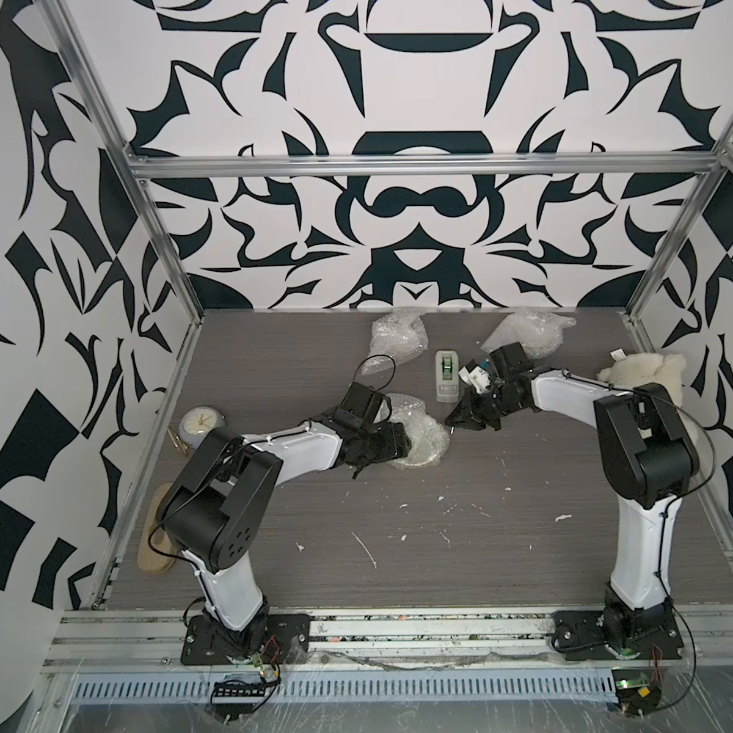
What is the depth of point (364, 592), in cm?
80.5
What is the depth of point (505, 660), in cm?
73.9
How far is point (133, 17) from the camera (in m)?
0.76
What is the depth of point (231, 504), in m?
0.48
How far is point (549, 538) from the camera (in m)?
0.86
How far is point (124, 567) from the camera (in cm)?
82.8
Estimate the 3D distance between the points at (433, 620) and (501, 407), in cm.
38.5
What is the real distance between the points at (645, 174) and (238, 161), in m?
0.86
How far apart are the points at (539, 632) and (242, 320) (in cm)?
97.2
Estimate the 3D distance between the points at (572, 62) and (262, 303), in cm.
89.1
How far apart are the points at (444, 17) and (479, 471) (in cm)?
81.6
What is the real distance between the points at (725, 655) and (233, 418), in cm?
99.2
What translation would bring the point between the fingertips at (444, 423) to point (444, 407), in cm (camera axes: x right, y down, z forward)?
0.2, -3.1, 2.0
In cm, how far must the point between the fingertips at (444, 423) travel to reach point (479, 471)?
12.2
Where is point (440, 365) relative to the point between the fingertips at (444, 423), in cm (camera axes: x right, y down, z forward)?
-0.2, -12.0, 7.8
